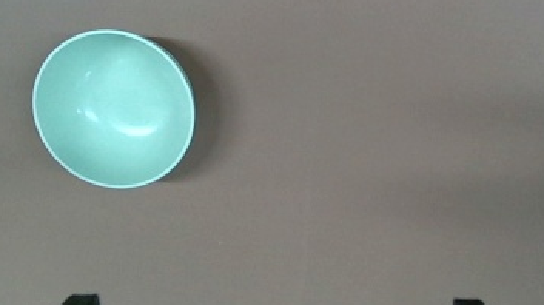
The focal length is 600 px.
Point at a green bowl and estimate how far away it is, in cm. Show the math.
Pixel: (114, 110)
Edges: (33, 109), (194, 109)
Apparent size = 194 - 33 = 161 px
Physical size ≈ 13.2 cm
Depth = focal length * physical size / apparent size = 600 * 13.2 / 161 = 49.2 cm
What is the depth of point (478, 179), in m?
0.544
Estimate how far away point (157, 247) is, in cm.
57.7
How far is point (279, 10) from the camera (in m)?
0.519
